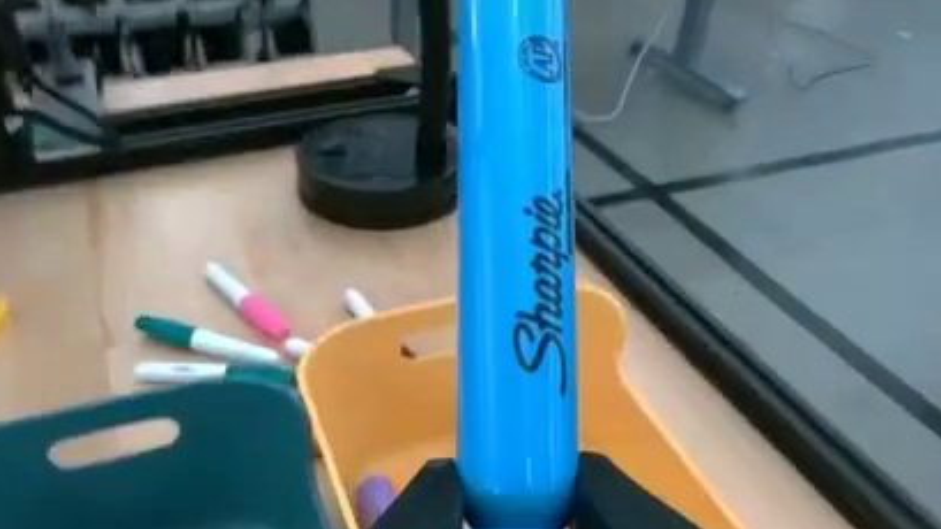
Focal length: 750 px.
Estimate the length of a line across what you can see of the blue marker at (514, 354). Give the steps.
Actual span ≈ 1.5 cm
Opposite edges: (458, 354), (574, 354)
Span in the image = 574 − 458 = 116 px
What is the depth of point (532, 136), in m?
0.102
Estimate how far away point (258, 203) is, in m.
0.546
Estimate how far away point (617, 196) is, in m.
2.448
